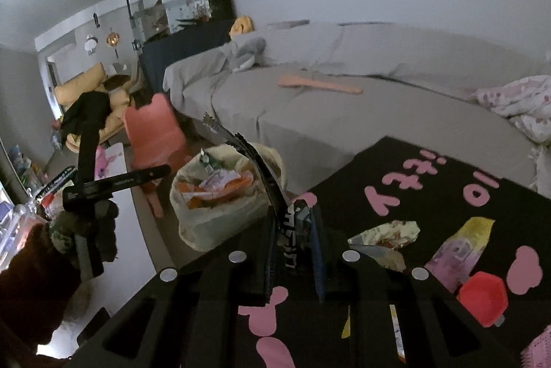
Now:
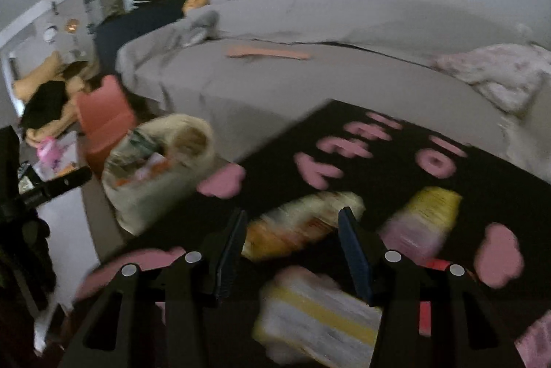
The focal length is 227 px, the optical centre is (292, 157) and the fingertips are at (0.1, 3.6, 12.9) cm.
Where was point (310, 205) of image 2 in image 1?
[385, 232]
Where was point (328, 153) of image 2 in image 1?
[389, 186]
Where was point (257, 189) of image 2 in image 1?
[336, 216]
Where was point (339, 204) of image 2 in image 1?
[406, 231]
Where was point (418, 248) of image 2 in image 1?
[463, 263]
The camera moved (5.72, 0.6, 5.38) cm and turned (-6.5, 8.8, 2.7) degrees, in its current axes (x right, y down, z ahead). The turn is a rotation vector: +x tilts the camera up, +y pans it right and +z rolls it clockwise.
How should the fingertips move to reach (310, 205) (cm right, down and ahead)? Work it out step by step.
Same point in image 1: (385, 232)
Lens distortion: too large to triangulate
Depth by eye ≈ 24.3 cm
Right of the camera = (x - centre x) * depth / focal length = (310 - 292) * 24.3 / 227 = 1.9 cm
Down from the camera = (y - centre y) * depth / focal length = (205 - 157) * 24.3 / 227 = 5.1 cm
From the fingertips = (right, down, depth) - fingertips = (1.9, 5.1, 24.3) - (0.1, 3.6, 12.9) = (1.8, 1.5, 11.4) cm
Would closing now pinch that exact spot? no
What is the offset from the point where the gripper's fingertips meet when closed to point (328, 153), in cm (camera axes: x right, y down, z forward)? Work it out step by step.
Same point in image 1: (389, 186)
Lens distortion: too large to triangulate
Depth by eye ≈ 34.7 cm
Right of the camera = (x - centre x) * depth / focal length = (328 - 292) * 34.7 / 227 = 5.5 cm
Down from the camera = (y - centre y) * depth / focal length = (153 - 157) * 34.7 / 227 = -0.6 cm
From the fingertips = (right, down, depth) - fingertips = (5.5, -0.6, 34.7) - (0.1, 3.6, 12.9) = (5.4, -4.2, 21.8) cm
Would closing now pinch that exact spot? no
